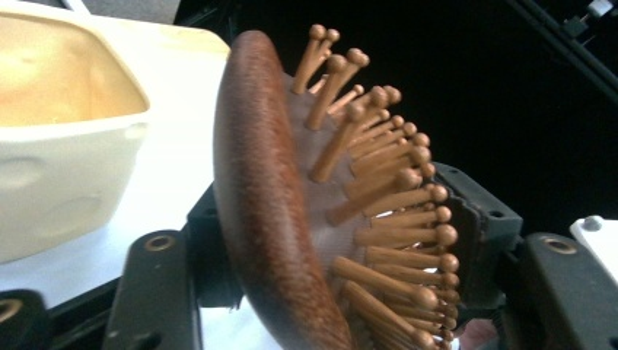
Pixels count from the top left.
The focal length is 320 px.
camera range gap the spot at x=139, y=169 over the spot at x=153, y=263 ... 196 millimeters
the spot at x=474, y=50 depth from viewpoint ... 902 millimeters
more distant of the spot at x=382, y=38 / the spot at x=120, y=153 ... the spot at x=382, y=38
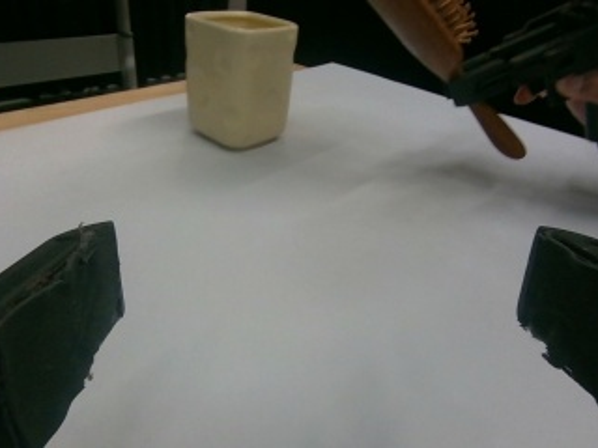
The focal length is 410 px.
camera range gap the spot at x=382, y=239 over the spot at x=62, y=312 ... 233 millimeters
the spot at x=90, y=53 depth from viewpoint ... 1614 millimeters
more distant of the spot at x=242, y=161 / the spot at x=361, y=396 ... the spot at x=242, y=161
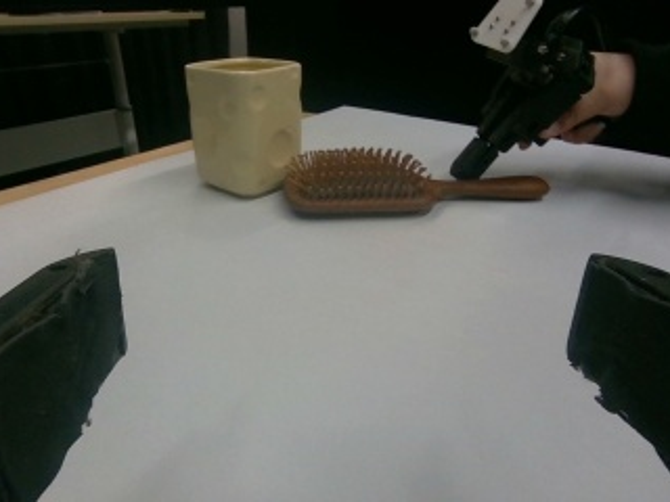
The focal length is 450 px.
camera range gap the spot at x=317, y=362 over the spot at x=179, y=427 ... 40 millimeters
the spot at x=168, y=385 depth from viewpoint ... 207 millimeters
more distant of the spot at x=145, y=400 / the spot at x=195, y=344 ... the spot at x=195, y=344
